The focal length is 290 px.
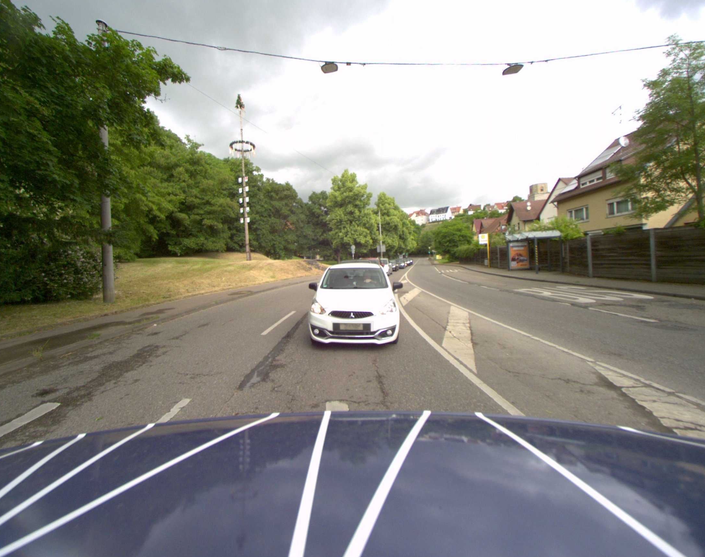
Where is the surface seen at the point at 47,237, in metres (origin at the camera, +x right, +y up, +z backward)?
(-7.52, 1.01, -6.58)

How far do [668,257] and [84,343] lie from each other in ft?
60.4

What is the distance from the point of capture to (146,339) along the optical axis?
6.50 m

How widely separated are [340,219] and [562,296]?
35598 millimetres

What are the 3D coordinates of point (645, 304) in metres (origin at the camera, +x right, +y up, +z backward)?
(8.59, -0.75, -9.55)

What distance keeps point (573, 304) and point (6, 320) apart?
54.9 feet

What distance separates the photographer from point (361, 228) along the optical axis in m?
43.7

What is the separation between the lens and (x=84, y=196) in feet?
20.5

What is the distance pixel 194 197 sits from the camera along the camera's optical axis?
33781 mm

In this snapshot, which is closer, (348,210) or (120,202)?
(120,202)

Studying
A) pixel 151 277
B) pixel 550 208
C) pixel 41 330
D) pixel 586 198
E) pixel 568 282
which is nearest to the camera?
pixel 41 330

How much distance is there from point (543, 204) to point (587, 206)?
24903mm

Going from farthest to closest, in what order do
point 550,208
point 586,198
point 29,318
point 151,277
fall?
point 550,208
point 586,198
point 151,277
point 29,318

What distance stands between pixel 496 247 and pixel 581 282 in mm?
15170

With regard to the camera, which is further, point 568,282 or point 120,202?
point 568,282

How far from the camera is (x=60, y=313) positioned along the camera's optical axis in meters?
8.47

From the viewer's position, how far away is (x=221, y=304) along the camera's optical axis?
10819 millimetres

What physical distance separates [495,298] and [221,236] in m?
35.8

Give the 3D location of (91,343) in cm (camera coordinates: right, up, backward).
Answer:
(-532, -133, -561)

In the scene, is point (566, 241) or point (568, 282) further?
point (566, 241)

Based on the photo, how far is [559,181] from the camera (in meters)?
41.4

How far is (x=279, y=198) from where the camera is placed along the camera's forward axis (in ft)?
190

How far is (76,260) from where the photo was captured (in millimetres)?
9821
